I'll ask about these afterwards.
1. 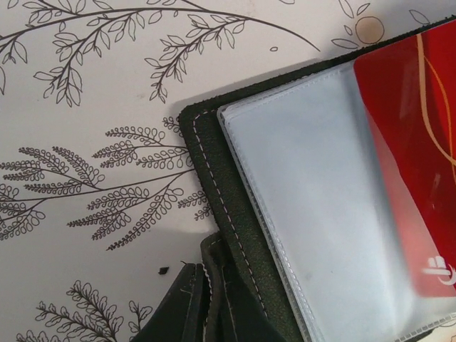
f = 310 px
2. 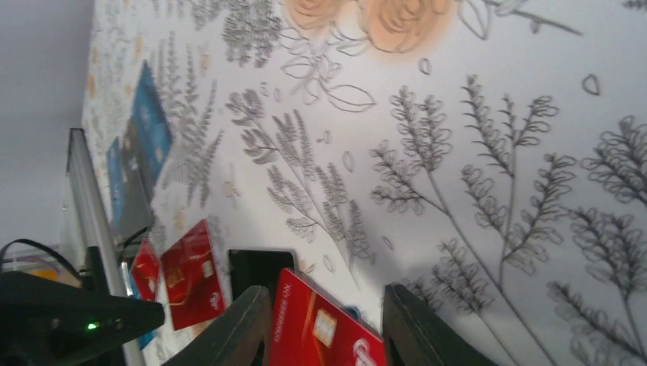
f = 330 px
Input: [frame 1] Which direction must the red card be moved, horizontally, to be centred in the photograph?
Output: Left.
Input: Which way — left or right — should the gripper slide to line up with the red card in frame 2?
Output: Left.
